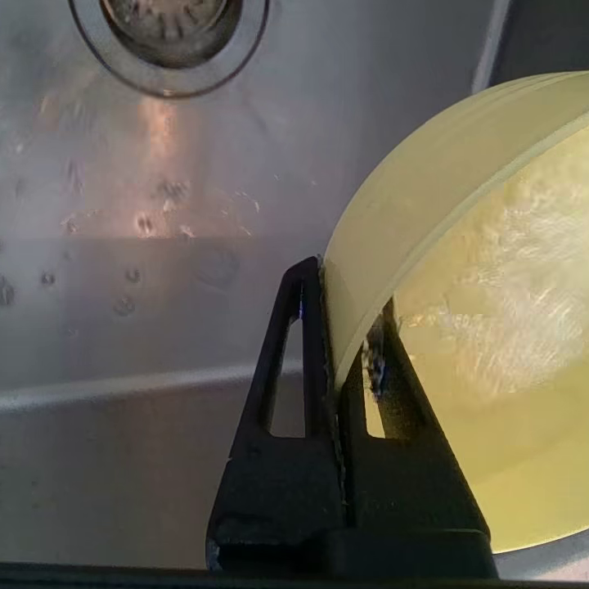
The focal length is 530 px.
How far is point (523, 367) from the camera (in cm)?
17.0
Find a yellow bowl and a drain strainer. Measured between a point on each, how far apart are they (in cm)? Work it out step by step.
Yellow bowl: pixel (564, 226), depth ~ 15.2 cm
Drain strainer: pixel (175, 46), depth ~ 33.8 cm
Offset in the image plane ~ 20.1 cm
Depth offset = 33.8 - 15.2 = 18.6 cm
Distance = sqrt(offset in the image plane**2 + depth offset**2) = sqrt(20.1**2 + 18.6**2) = 27.4 cm
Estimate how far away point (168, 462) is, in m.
0.357
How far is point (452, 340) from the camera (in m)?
0.167
